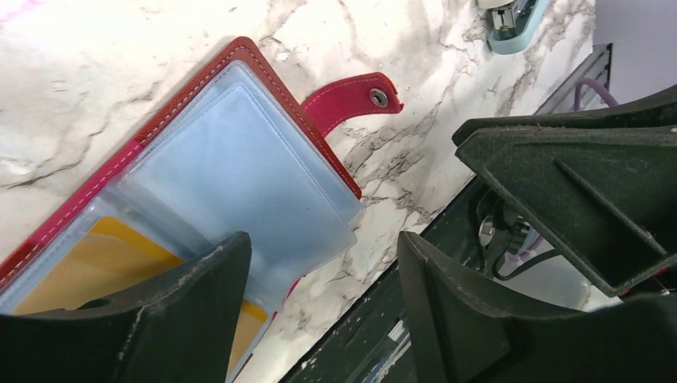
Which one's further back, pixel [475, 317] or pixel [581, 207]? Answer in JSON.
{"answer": "pixel [581, 207]"}
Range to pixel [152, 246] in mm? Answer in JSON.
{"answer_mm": 123}
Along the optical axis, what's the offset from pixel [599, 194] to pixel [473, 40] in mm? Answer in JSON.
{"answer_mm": 130}
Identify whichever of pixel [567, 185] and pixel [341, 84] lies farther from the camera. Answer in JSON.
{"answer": "pixel [341, 84]"}
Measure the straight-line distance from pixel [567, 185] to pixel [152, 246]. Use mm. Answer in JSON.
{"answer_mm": 158}
